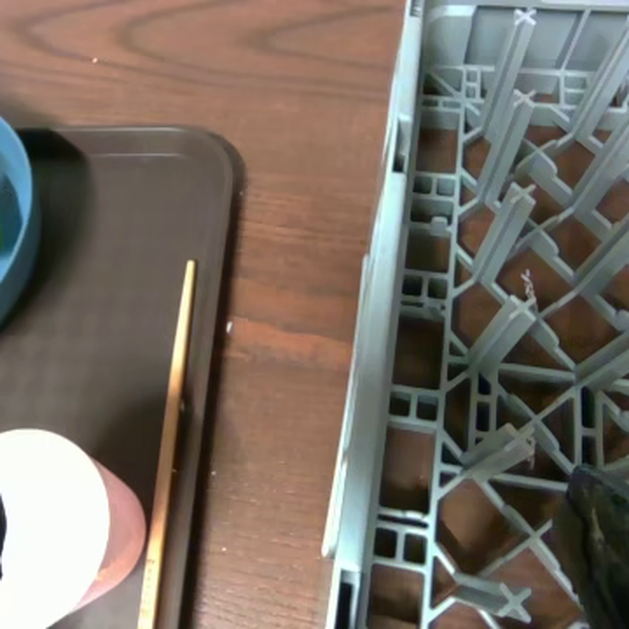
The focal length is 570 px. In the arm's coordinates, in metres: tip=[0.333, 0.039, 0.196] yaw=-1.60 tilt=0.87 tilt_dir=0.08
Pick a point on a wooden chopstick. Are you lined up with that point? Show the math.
Wooden chopstick: pixel (158, 533)
Going straight down, the gripper lands at: (320, 557)
Error right in the picture ≈ -0.081 m
Error up in the picture ≈ 0.011 m
Picture right, in the arm's axes = (cos(yaw), sin(yaw)) = (cos(-1.60), sin(-1.60)) = (-0.029, -1.000)
Picture up, in the arm's axes = (-sin(yaw), cos(yaw)) = (1.000, -0.029)
Move = error right · picture right + error up · picture up = -0.081 · (-0.029, -1.000) + 0.011 · (1.000, -0.029) = (0.013, 0.081) m
Target = tip + move = (0.333, 0.039) + (0.013, 0.081) = (0.346, 0.120) m
Length of the move = √(0.013² + 0.081²) = 0.082 m
Lined up (within 0.02 m)? 0.082 ≥ 0.02, so no
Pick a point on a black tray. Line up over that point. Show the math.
Black tray: pixel (63, 374)
Going straight down, the gripper lands at: (320, 557)
Error right in the picture ≈ -0.149 m
Error up in the picture ≈ 0.099 m
Picture right, in the arm's axes = (cos(yaw), sin(yaw)) = (cos(-1.60), sin(-1.60)) = (-0.029, -1.000)
Picture up, in the arm's axes = (-sin(yaw), cos(yaw)) = (1.000, -0.029)
Move = error right · picture right + error up · picture up = -0.149 · (-0.029, -1.000) + 0.099 · (1.000, -0.029) = (0.103, 0.146) m
Target = tip + move = (0.333, 0.039) + (0.103, 0.146) = (0.436, 0.185) m
Length of the move = √(0.103² + 0.146²) = 0.179 m
Lined up before moving (within 0.02 m)? 0.179 ≥ 0.02, so no
